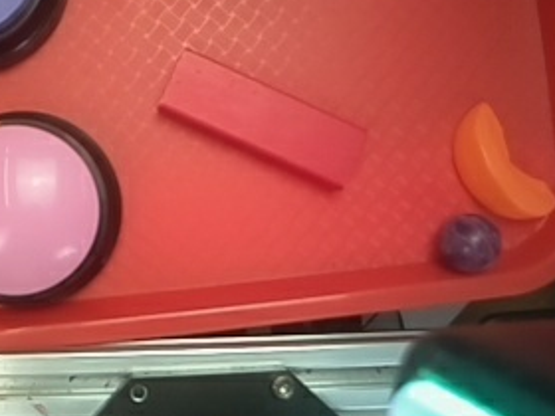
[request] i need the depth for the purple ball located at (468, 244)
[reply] Roughly 0.312 meters.
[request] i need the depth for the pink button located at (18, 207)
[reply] Roughly 0.259 meters.
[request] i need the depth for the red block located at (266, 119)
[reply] Roughly 0.292 meters.
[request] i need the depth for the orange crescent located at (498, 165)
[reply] Roughly 0.318 meters.
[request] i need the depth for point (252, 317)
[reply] Roughly 0.298 meters.
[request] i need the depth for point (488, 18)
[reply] Roughly 0.326 meters.
